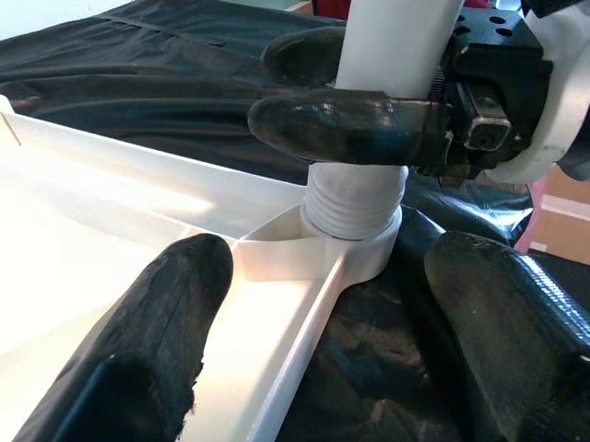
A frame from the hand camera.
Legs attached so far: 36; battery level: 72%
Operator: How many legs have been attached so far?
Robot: 36 legs
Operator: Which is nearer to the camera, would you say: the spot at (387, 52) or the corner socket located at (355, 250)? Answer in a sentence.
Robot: It's the spot at (387, 52).
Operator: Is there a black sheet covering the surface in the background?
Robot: Yes, there is
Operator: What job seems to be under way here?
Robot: Fitting a leg onto a table
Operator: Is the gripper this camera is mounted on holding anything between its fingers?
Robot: No, its fingers are open
